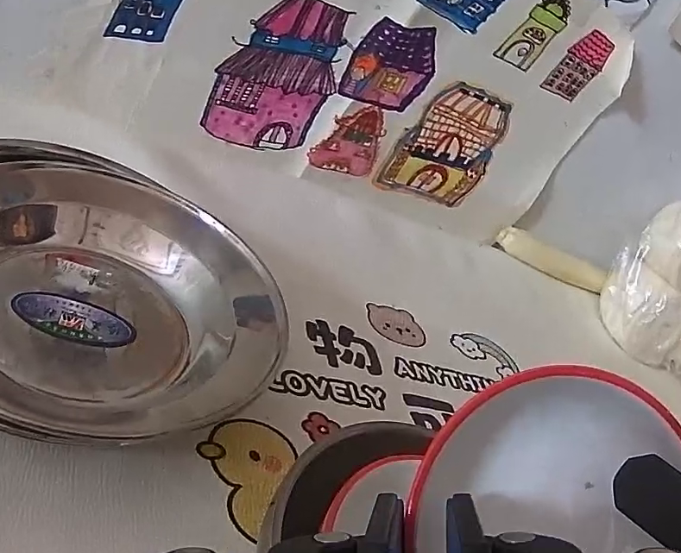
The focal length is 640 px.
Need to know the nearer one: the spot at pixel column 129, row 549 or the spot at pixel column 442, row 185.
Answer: the spot at pixel column 129, row 549
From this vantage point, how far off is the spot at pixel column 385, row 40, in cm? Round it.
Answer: 41 cm
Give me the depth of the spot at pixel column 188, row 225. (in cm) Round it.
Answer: 29 cm
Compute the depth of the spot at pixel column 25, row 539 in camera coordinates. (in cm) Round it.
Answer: 17 cm
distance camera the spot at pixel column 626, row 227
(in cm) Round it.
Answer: 59 cm
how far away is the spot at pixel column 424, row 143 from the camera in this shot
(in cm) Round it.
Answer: 47 cm
